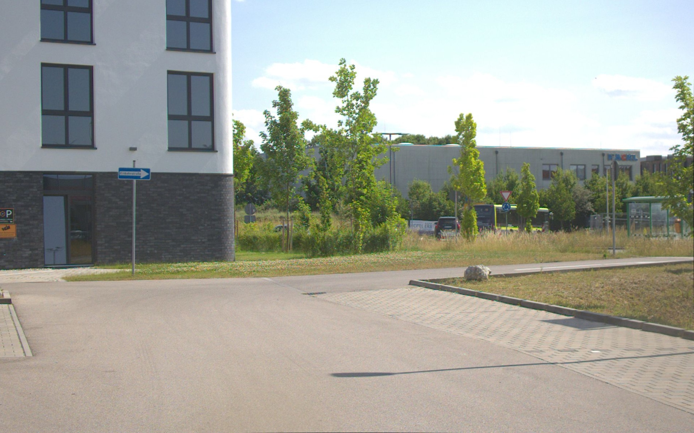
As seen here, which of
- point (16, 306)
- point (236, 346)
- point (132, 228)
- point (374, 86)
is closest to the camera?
point (236, 346)

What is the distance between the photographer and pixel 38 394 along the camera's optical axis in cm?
1049

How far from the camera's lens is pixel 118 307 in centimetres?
2100

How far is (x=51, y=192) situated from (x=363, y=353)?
24823mm

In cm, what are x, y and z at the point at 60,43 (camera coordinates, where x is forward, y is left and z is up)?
(3721, 853, 503)

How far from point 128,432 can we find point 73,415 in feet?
2.71

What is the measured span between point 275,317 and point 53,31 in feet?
67.9

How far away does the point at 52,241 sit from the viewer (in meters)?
37.0

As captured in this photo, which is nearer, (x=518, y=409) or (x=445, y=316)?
(x=518, y=409)

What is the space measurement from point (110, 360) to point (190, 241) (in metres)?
26.6

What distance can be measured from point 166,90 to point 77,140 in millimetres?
3345

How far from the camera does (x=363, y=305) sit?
73.3 feet

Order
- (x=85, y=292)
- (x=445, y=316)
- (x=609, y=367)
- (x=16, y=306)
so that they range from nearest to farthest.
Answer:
(x=609, y=367) < (x=445, y=316) < (x=16, y=306) < (x=85, y=292)

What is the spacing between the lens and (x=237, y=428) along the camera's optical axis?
8.89 m

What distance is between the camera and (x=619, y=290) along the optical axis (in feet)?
85.6

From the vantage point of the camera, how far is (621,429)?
8.97 meters

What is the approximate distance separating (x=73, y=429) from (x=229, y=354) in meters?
5.07

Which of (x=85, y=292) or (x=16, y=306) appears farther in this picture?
(x=85, y=292)

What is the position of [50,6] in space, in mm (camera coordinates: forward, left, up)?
(37080, 8797, 6118)

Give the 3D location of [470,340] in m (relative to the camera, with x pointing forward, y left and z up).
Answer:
(15.73, -1.60, -1.62)

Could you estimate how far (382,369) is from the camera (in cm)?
1242

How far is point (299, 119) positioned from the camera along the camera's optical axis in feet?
163

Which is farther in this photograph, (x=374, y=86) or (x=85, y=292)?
(x=374, y=86)
